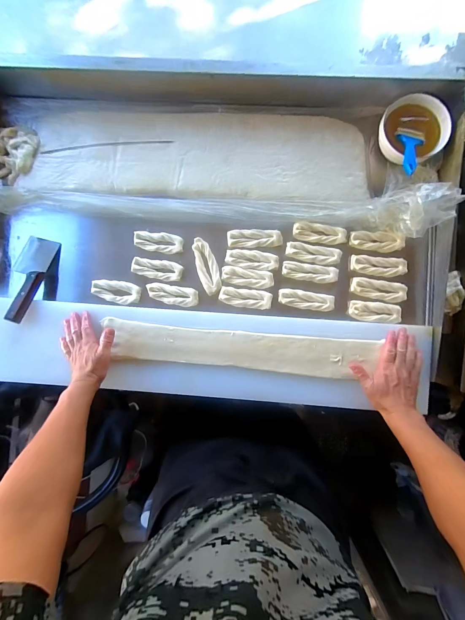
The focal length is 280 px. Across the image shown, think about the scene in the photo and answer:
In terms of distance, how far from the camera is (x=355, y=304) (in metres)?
0.587

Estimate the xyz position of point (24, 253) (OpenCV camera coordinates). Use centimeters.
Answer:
(-46.3, -12.6, 62.9)

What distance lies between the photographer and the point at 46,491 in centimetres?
32.9

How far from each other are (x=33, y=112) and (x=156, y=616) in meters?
0.877

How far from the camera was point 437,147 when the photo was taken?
1.774 feet

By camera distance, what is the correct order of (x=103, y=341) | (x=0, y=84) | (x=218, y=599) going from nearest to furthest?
(x=218, y=599)
(x=103, y=341)
(x=0, y=84)

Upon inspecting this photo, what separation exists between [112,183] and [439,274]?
701 millimetres

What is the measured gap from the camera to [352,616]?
0.238 meters

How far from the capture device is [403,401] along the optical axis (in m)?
0.517

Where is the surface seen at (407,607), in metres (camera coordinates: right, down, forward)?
(0.592, 1.006, 0.955)

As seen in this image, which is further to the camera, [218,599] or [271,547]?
[271,547]

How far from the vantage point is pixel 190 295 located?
0.603m

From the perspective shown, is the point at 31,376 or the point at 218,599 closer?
the point at 218,599

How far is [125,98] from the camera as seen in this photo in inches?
24.24

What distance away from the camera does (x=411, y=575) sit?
1.052 meters

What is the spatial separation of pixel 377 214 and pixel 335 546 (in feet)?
1.822

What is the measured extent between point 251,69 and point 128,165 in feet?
0.988

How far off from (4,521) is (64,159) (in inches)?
25.48

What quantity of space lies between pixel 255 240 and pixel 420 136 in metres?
0.370

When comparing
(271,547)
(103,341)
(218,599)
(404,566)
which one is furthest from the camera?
(404,566)

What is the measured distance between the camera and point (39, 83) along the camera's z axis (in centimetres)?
62.0

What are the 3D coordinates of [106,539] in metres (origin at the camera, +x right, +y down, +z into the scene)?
(-0.465, 0.846, 1.041)

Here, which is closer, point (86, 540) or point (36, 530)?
point (36, 530)
